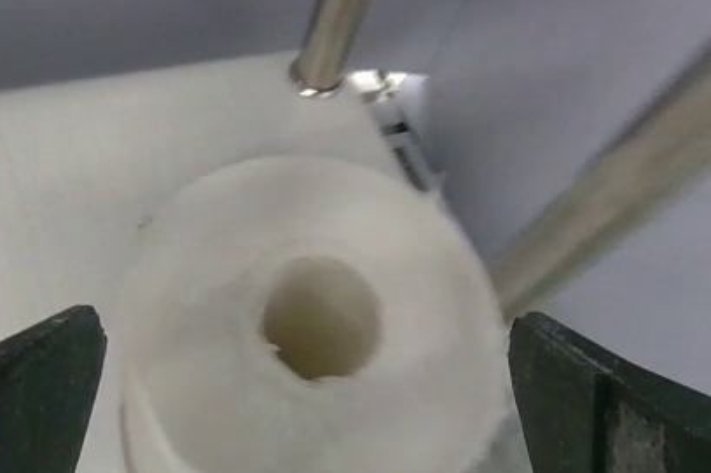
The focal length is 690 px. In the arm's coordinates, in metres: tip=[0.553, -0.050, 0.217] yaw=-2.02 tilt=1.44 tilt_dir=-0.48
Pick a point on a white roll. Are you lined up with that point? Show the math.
White roll: pixel (310, 353)
Going straight down, the gripper lands at: (286, 384)
Error right in the image ≈ 0.010 m
Error up in the image ≈ 0.017 m
Image right, in the arm's axes = (cos(yaw), sin(yaw)) = (cos(-2.02), sin(-2.02)) = (-0.434, -0.901)
Image up, in the arm's axes = (-sin(yaw), cos(yaw)) = (0.901, -0.434)
Move = error right * image right + error up * image up = 0.010 * (-0.434, -0.901) + 0.017 * (0.901, -0.434) = (0.011, -0.016) m
Target = tip + move = (0.553, -0.050) + (0.011, -0.016) = (0.564, -0.066) m
Length of the move = sqrt(0.011^2 + (-0.016)^2) = 0.019 m
Lined up (within 0.02 m)? 0.019 < 0.02, so yes
